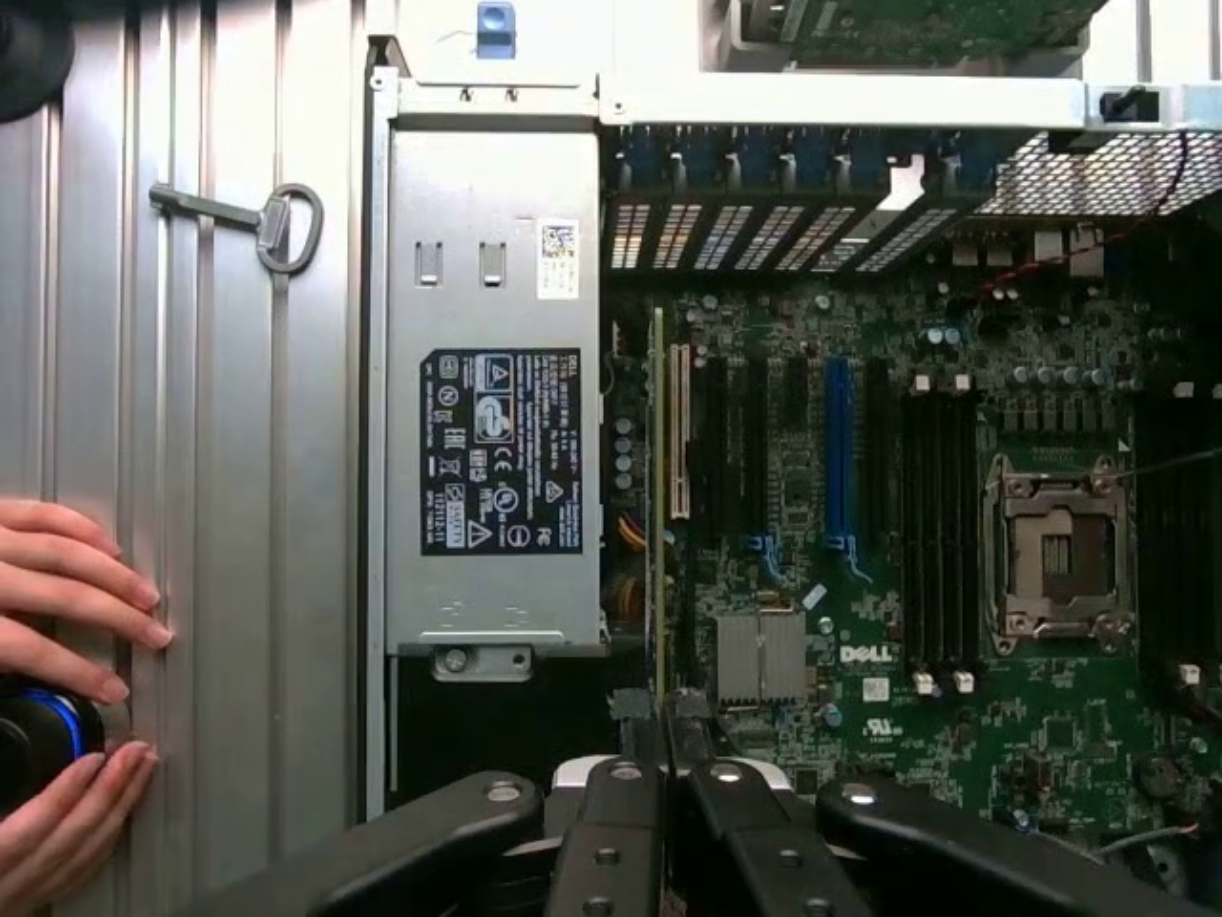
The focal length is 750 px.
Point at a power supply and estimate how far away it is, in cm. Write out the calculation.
Pixel: (501, 449)
Edges: (483, 134), (486, 676)
Span in the image = sqrt((486 - 483)^2 + (676 - 134)^2) = 542 px
Actual span: about 17.1 cm
Depth = focal length * actual span / span in the image = 750 * 17.1 / 542 = 23.7 cm
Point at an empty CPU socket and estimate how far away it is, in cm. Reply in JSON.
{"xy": [1051, 554], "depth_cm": 38.5}
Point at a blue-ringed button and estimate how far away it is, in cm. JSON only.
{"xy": [29, 736], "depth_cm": 35.7}
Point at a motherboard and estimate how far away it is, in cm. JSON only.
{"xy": [917, 746], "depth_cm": 38.2}
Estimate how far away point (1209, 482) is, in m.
0.39
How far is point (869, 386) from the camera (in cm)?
38.4
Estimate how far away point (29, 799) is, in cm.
35.0
